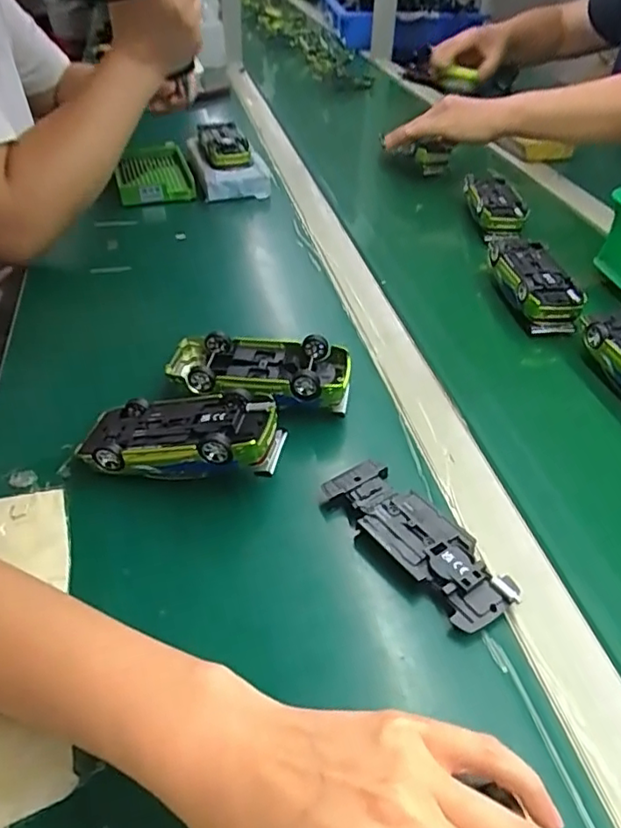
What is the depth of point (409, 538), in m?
0.345
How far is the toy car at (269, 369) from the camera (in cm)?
44.8
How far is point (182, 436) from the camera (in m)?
0.371
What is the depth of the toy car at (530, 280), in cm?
56.3
